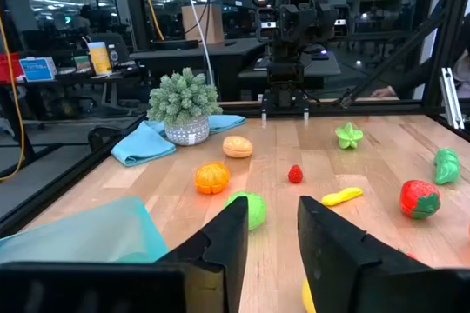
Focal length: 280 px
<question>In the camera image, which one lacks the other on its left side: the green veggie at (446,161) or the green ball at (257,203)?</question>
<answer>the green ball</answer>
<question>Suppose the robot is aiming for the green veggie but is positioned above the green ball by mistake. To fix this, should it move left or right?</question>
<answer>right</answer>
